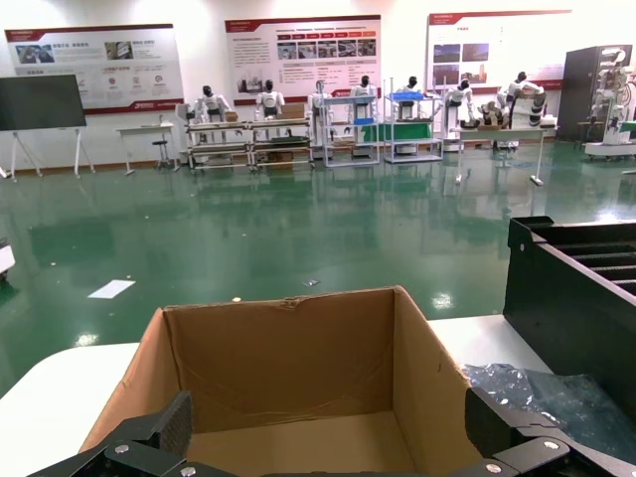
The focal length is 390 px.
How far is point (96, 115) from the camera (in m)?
6.35
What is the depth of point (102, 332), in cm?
224.9
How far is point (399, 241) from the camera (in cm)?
325.7
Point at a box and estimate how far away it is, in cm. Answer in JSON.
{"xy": [339, 382], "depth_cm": 42.8}
